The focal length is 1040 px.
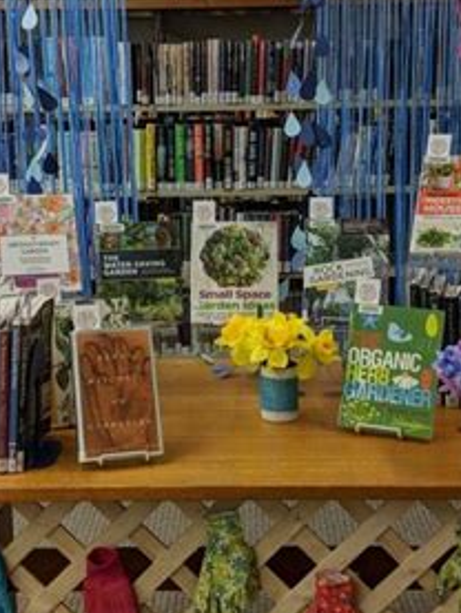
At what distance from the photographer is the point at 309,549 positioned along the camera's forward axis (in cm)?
195

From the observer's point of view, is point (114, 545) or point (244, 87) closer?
point (114, 545)

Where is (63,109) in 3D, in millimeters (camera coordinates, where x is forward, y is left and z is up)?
(2525, 412, 486)

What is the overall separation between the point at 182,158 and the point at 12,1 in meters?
1.46

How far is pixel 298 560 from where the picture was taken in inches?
84.8

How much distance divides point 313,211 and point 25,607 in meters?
1.07

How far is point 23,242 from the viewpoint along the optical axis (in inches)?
88.8

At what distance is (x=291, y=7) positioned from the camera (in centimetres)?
393

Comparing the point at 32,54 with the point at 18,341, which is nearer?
the point at 18,341

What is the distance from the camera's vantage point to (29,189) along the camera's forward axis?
2433mm

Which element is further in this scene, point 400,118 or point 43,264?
point 400,118

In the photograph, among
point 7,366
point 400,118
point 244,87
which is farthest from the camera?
point 244,87

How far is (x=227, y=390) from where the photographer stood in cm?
227

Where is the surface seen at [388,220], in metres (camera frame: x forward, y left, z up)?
(2.96, -0.45, 0.25)

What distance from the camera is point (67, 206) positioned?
2.26m

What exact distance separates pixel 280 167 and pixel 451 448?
212 centimetres

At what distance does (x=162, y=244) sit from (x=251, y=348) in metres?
0.39

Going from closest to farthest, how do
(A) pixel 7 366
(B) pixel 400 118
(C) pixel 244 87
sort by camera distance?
(A) pixel 7 366
(B) pixel 400 118
(C) pixel 244 87

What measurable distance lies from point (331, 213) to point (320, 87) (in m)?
0.32

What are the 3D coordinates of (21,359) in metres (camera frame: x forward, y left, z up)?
(1.88, 0.38, -0.10)

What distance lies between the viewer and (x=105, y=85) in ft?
8.25

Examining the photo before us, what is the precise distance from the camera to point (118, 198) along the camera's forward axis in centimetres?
261

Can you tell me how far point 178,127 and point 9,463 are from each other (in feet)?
7.25
